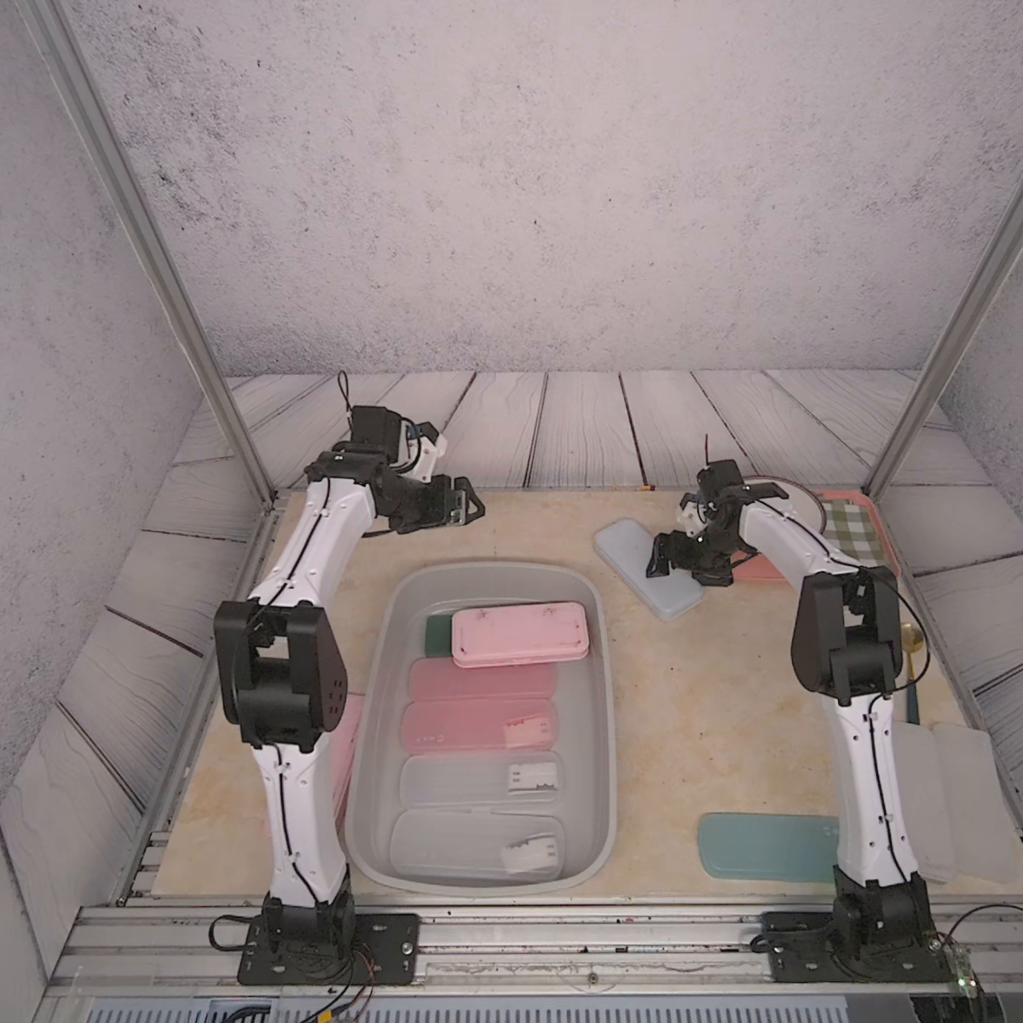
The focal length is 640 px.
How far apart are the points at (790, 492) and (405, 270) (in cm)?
78.1
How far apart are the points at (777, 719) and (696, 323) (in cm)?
61.5
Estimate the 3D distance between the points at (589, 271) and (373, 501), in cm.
50.7
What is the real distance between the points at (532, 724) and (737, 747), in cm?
29.3
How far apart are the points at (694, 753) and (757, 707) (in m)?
0.126
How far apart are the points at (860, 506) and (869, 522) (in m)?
0.036
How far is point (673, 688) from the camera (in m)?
0.969
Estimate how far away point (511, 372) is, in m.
1.082
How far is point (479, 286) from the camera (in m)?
0.969
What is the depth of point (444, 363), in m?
1.067
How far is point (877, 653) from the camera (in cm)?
65.8
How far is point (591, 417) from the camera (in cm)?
114.9
